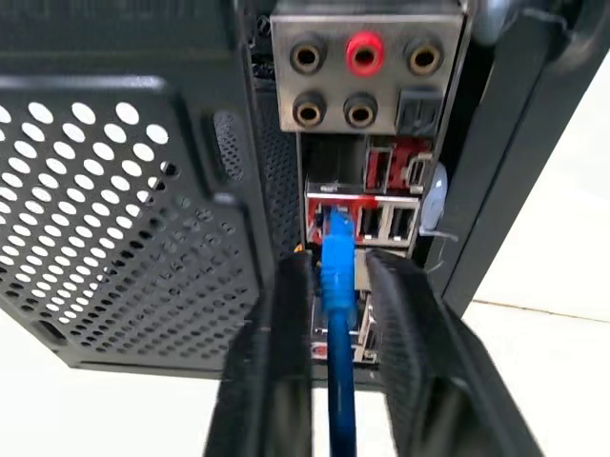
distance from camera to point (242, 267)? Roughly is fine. 119 mm
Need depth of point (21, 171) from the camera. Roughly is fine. 98 mm
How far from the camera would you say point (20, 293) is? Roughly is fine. 143 mm
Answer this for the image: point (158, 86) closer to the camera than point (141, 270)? yes
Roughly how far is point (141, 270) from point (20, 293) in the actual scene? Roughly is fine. 57 mm
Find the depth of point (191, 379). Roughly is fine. 208 mm
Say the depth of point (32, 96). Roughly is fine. 82 mm
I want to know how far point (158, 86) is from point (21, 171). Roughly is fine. 51 mm
